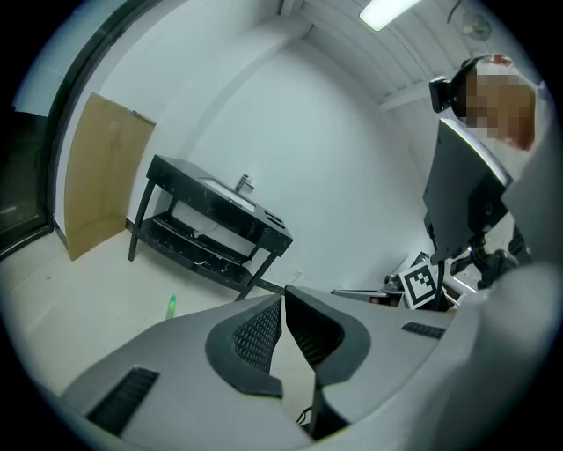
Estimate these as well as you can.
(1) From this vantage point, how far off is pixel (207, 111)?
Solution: 0.738 metres
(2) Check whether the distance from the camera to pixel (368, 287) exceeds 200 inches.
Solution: no
